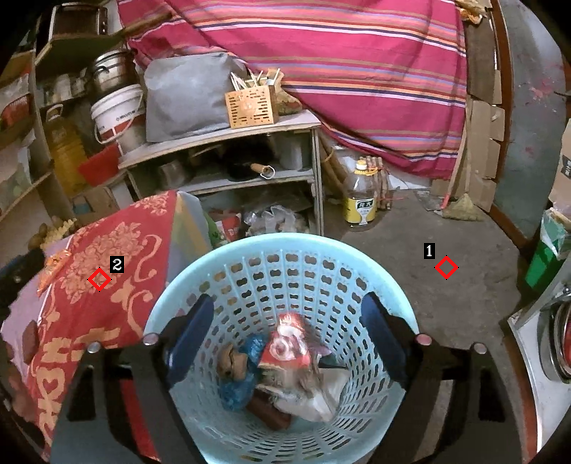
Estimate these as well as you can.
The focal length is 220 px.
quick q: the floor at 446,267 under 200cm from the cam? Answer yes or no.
yes
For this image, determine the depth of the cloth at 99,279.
25.3cm or so.
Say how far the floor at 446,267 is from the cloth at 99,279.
I'd say 113.9cm.
